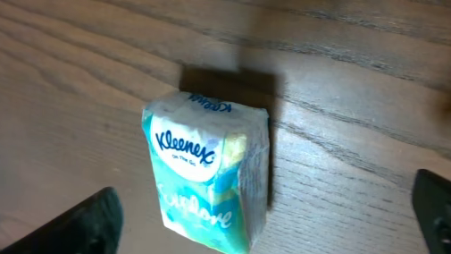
What's the distance between the gripper's fingertips and the white-and-green Kleenex tissue pack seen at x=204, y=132? -> Close to 33 millimeters.
